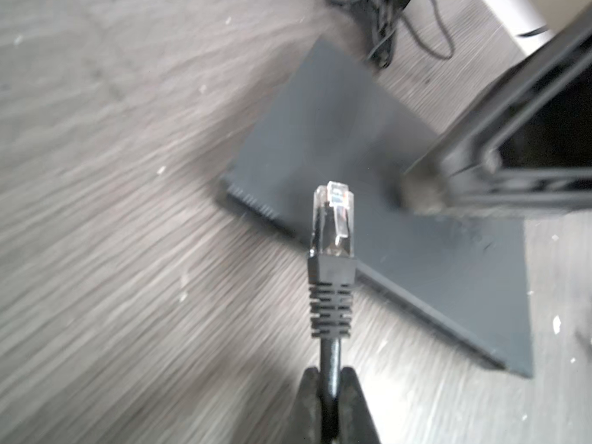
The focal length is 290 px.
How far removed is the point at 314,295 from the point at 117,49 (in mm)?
124

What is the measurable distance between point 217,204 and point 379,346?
90 mm

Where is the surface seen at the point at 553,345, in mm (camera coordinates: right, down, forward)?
(172, 78, 177)

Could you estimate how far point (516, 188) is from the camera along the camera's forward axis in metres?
0.08

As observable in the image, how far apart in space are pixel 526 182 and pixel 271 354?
0.10 metres

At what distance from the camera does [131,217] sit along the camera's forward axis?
106 millimetres

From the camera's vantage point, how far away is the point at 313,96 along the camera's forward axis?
12.8cm

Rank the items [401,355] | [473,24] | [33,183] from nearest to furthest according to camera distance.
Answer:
[33,183]
[401,355]
[473,24]

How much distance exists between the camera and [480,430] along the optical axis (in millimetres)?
131

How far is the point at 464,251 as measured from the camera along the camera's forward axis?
134mm

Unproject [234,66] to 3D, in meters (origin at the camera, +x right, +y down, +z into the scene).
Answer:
(-0.030, -0.073, 0.150)

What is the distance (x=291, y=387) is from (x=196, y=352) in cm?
3.5

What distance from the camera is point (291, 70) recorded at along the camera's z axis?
167mm

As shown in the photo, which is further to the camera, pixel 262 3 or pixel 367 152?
pixel 262 3

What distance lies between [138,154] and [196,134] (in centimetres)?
2.4

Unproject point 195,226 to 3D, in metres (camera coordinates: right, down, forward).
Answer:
(-0.037, 0.001, 0.113)

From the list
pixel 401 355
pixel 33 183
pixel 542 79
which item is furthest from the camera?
pixel 401 355

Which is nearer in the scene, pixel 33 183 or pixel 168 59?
pixel 33 183

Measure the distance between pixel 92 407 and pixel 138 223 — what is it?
51 mm

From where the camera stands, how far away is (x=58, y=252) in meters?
0.10

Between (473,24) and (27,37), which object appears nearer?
(27,37)

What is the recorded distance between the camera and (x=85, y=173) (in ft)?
0.35

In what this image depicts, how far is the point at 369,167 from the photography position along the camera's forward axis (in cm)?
12.8
